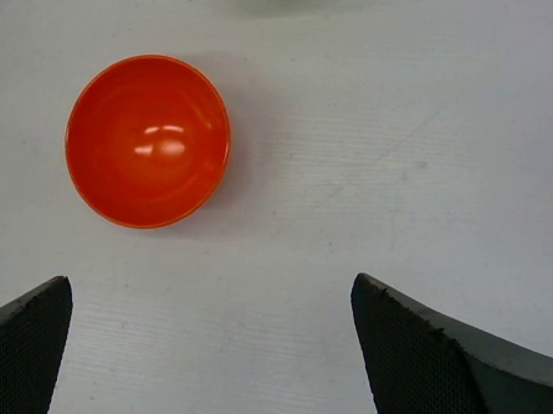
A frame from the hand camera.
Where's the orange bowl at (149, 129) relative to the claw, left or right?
left
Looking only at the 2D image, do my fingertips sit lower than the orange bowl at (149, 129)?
yes
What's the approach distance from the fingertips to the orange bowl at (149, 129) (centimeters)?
18.8
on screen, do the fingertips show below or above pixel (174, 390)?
above
